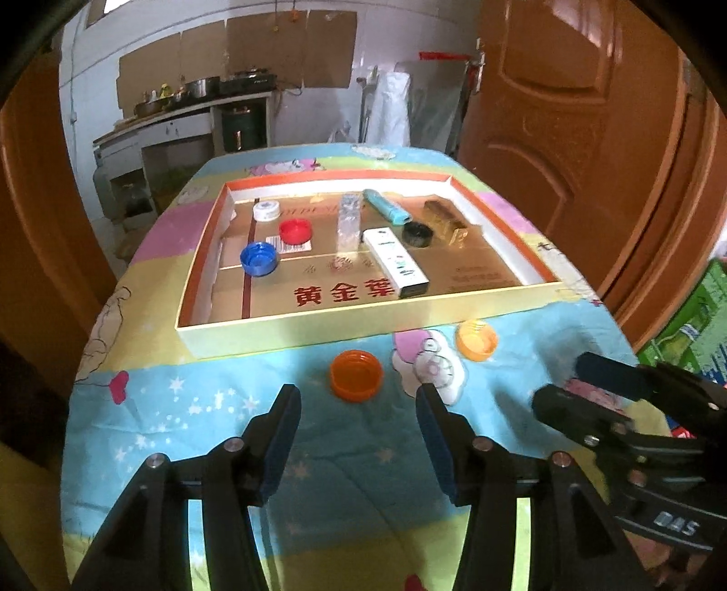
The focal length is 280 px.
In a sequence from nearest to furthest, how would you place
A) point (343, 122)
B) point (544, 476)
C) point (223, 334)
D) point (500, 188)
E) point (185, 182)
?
1. point (544, 476)
2. point (223, 334)
3. point (500, 188)
4. point (185, 182)
5. point (343, 122)

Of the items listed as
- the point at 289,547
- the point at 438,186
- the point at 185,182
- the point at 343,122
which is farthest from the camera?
the point at 343,122

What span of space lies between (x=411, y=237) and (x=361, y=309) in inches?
4.87

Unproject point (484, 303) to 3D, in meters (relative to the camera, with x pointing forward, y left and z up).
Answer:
(0.189, -0.090, 0.010)

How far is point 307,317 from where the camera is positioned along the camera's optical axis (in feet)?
0.509

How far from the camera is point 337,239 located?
0.236m

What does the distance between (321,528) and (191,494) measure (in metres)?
0.075

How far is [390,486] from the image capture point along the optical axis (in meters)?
0.125

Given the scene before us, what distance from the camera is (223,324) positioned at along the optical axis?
0.143 metres

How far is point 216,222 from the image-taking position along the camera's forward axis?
0.771 feet

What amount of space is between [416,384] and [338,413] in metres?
0.050

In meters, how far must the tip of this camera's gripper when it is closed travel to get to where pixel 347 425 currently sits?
0.029

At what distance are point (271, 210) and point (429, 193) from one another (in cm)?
21.1

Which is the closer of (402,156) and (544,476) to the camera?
(544,476)

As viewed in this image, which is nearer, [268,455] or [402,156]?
[268,455]

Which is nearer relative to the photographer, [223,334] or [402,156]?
[223,334]

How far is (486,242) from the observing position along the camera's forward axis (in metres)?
0.281

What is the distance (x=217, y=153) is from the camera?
1.274 metres

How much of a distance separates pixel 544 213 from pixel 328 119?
5.472 feet

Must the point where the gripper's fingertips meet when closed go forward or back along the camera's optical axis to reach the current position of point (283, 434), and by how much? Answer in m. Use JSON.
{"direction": "back", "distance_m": 0.042}

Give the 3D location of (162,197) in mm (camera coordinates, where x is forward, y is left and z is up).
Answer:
(1325, 1256, 768)

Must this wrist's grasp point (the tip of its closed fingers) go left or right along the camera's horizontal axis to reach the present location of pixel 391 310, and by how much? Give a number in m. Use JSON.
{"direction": "right", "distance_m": 0.019}

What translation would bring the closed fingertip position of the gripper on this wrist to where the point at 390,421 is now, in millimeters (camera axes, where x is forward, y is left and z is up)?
(19, -17, -23)

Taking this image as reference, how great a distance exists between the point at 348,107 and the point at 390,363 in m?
2.059

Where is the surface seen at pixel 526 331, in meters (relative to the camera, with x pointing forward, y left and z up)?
(0.202, -0.138, -0.011)

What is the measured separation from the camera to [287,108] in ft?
4.774

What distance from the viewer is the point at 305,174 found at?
300 millimetres
